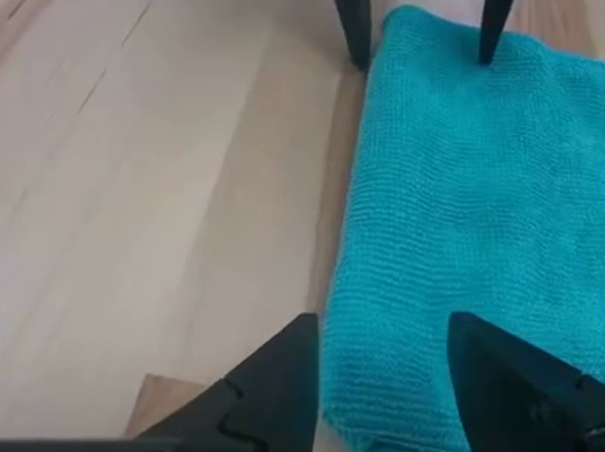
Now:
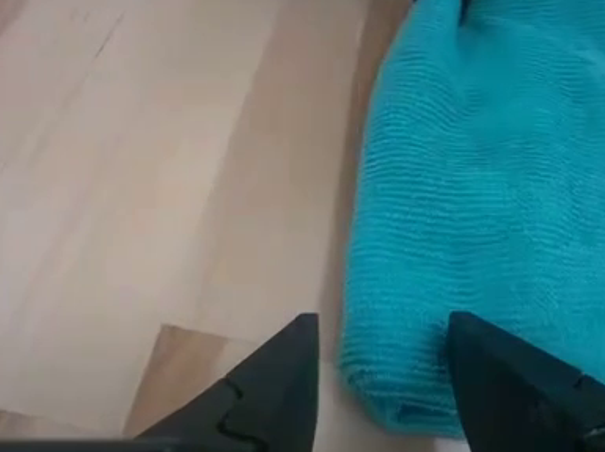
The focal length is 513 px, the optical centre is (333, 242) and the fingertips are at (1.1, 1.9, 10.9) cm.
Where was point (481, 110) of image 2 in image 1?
[460, 171]
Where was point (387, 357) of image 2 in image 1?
[362, 395]
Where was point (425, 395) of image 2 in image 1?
[396, 431]
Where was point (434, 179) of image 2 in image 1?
[415, 233]
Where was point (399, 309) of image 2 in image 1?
[376, 350]
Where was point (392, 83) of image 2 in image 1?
[377, 140]
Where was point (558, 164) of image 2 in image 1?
[529, 227]
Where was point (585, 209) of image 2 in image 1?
[551, 270]
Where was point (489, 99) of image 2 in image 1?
[468, 162]
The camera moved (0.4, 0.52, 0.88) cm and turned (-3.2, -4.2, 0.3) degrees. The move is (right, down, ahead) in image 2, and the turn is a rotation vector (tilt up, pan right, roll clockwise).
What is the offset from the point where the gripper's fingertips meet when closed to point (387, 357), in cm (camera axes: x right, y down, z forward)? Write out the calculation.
Same point in image 1: (362, 395)
Lens distortion: small
With the camera's turn undone = (362, 395) rotated by (3.2, 4.2, -0.3) degrees = (400, 365)
Disparity in x = 400 - 387 = 13 px
Pixels from centre = 400 - 333 = 67 px
Depth = (focal length * move right - pixels from centre * move ahead) / disparity = (513 * 0.4 - 67 * 0.88) / 13 = (205.2 - 58.96) / 13 = 146.24 / 13 = 11.2 cm
Right of the camera = (x - centre x) * depth / focal length = (387 - 333) * 11.2 / 513 = 1.2 cm
Down from the camera = (y - centre y) * depth / focal length = (357 - 242) * 11.2 / 513 = 2.5 cm
Offset = (right, down, depth) - fingertips = (1.2, 2.5, 11.2) - (1.1, 1.9, 10.9) = (0.1, 0.6, 0.3) cm
Between the fingers? yes
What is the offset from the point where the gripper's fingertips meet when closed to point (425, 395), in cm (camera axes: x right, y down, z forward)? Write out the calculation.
Same point in image 1: (396, 431)
Lens distortion: small
With the camera's turn undone = (396, 431) rotated by (3.2, 4.2, -0.3) degrees = (434, 401)
Disparity in x = 434 - 425 = 9 px, too small to triangulate
Depth by eye ≈ 10.9 cm
Right of the camera = (x - centre x) * depth / focal length = (425 - 333) * 10.9 / 513 = 2.0 cm
Down from the camera = (y - centre y) * depth / focal length = (395 - 242) * 10.9 / 513 = 3.3 cm
Offset = (right, down, depth) - fingertips = (2.0, 3.3, 10.9) - (1.1, 1.9, 10.9) = (0.9, 1.4, 0.0) cm
Between the fingers? maybe
